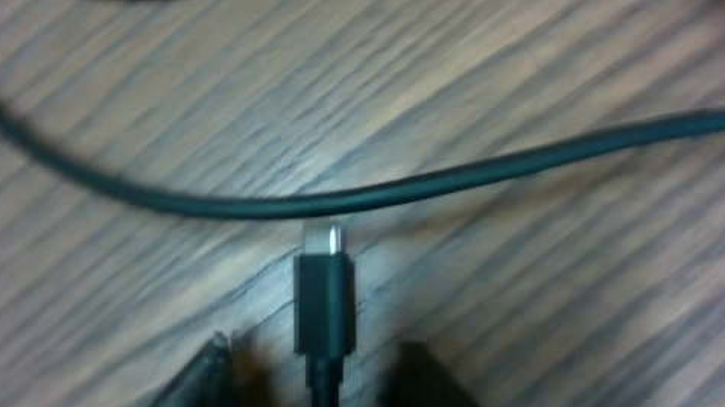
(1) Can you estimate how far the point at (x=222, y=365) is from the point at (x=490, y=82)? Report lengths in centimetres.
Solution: 8.4 cm.
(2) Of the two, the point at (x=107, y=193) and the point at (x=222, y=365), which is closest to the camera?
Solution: The point at (x=222, y=365).
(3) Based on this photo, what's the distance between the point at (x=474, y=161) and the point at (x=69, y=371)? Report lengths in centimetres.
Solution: 10.2 cm.
